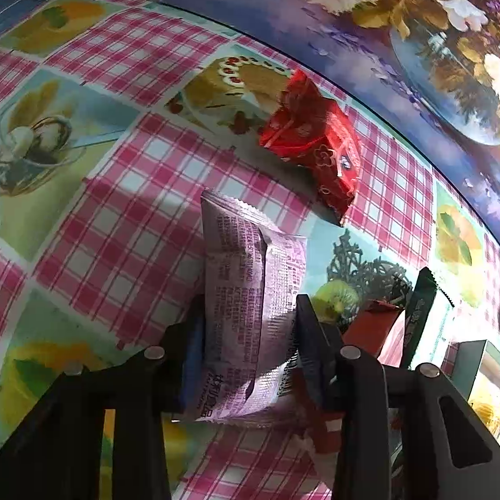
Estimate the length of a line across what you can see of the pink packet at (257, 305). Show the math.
True size ≈ 3.6 cm
Opposite edges: (205, 304), (294, 306)
Size in the image = √((294 - 205)² + (306 - 304)²) = 89 px
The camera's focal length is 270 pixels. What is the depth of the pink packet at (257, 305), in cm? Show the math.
Depth = focal length · true size / size in the image = 270 · 3.6 / 89 = 10.9 cm
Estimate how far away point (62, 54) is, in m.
0.15
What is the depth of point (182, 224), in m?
0.14
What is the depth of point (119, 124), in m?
0.15
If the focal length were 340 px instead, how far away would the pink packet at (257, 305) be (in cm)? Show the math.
Depth = focal length · true size / size in the image = 340 · 3.6 / 89 = 13.8 cm
